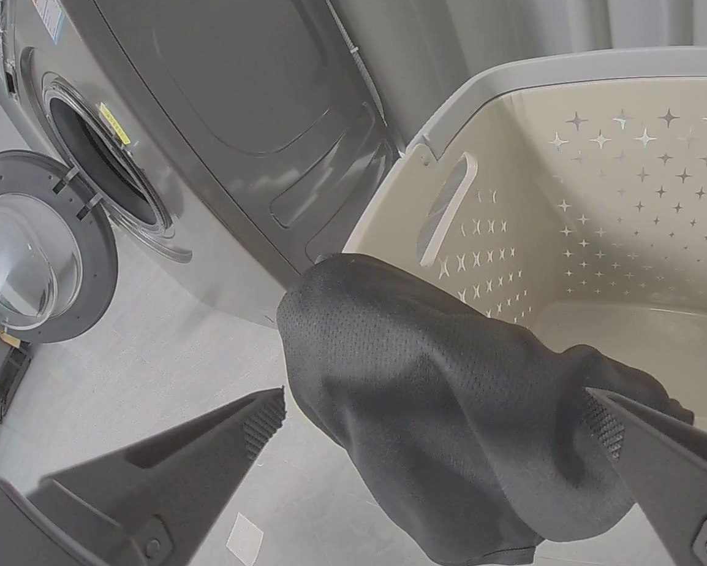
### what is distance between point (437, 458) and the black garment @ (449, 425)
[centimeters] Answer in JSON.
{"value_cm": 2.0}

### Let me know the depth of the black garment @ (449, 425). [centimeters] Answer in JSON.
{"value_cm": 10.2}

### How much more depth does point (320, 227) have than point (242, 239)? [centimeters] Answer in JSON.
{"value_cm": 9.1}

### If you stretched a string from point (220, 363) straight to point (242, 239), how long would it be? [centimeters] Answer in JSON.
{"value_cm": 48.0}

